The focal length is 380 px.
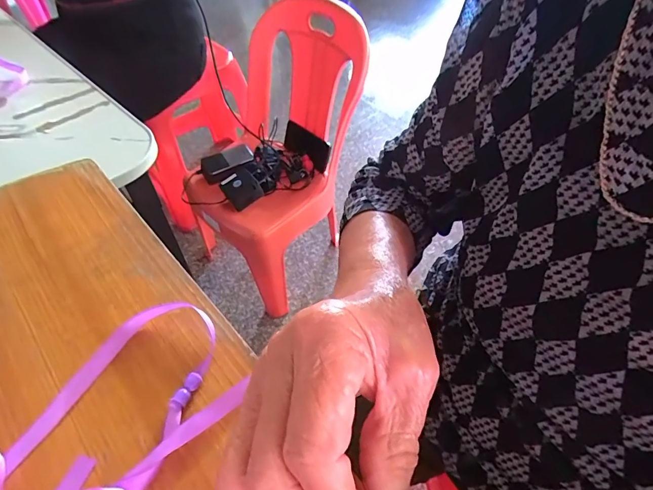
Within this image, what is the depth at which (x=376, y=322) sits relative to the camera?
0.153 metres

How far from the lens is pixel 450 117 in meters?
0.253

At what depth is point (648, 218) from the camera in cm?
16.5

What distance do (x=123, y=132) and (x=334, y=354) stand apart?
0.431 meters

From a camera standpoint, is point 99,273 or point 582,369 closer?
point 582,369

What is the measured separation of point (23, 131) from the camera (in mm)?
454

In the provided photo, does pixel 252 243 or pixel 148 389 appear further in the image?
pixel 252 243

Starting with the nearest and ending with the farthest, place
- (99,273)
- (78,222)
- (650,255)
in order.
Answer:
(650,255) < (99,273) < (78,222)

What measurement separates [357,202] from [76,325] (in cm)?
21.6

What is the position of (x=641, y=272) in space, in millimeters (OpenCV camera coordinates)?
(152, 13, 185)

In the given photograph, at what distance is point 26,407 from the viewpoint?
21.7cm

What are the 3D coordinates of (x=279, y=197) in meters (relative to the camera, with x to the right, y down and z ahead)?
(-0.115, -0.117, 0.943)

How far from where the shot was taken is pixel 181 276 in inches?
11.09

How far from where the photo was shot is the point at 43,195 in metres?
0.328

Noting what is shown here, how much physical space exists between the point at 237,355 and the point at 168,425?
0.053 m

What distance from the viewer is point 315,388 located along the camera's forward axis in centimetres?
12.8

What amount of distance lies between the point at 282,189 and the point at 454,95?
0.735 metres

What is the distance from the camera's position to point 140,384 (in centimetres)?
22.4

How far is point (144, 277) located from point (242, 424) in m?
0.165

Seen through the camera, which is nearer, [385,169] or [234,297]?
[385,169]

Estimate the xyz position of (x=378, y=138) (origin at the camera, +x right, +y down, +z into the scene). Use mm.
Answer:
(222, -449, 1620)

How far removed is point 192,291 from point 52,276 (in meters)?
0.100

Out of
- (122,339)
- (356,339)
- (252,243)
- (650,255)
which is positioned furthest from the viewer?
(252,243)
